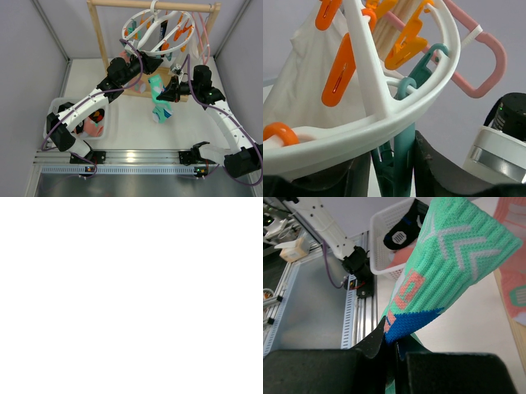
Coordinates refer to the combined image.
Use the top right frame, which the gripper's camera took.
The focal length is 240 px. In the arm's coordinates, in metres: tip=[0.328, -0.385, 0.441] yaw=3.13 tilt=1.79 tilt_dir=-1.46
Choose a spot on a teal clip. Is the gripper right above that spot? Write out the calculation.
Teal clip: pixel (400, 173)
Where the gripper would land: (389, 136)
Error right in the picture ~ 0.005 m
Error up in the picture ~ -0.028 m
Picture right, in the arm's axes = (cos(yaw), sin(yaw)) = (cos(3.13), sin(3.13)) = (-1.000, 0.012)
Picture up, in the arm's axes = (-sin(yaw), cos(yaw)) = (-0.012, -1.000)
Move = error right * picture right + error up * picture up = 0.005 * (-1.000, 0.012) + (-0.028) * (-0.012, -1.000) = (-0.005, 0.028) m
Target = tip + move = (0.328, -0.385) + (-0.005, 0.028) = (0.323, -0.357) m
Length of the move = sqrt((-0.005)**2 + 0.028**2) = 0.028 m
Lined up (within 0.02 m)? 0.028 >= 0.02, so no
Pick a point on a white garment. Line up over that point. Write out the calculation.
White garment: pixel (306, 82)
Where the gripper would land: (389, 136)
Error right in the picture ~ -0.086 m
Error up in the picture ~ 0.260 m
Picture right, in the arm's axes = (cos(yaw), sin(yaw)) = (cos(3.13), sin(3.13)) = (-1.000, 0.012)
Picture up, in the arm's axes = (-sin(yaw), cos(yaw)) = (-0.012, -1.000)
Move = error right * picture right + error up * picture up = -0.086 * (-1.000, 0.012) + 0.260 * (-0.012, -1.000) = (0.083, -0.261) m
Target = tip + move = (0.328, -0.385) + (0.083, -0.261) = (0.411, -0.646) m
Length of the move = sqrt(0.083**2 + (-0.261)**2) = 0.274 m
Lined up already (within 0.02 m)? 0.274 >= 0.02, so no
